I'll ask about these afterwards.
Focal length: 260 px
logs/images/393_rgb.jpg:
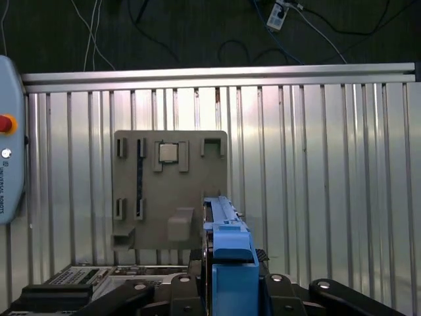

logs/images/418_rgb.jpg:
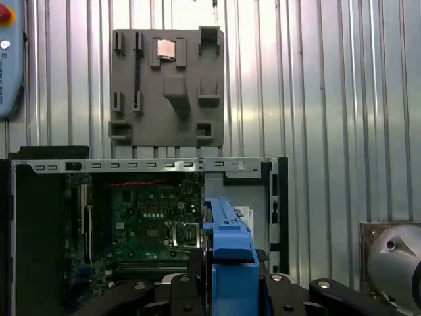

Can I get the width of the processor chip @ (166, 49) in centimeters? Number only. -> 3.2
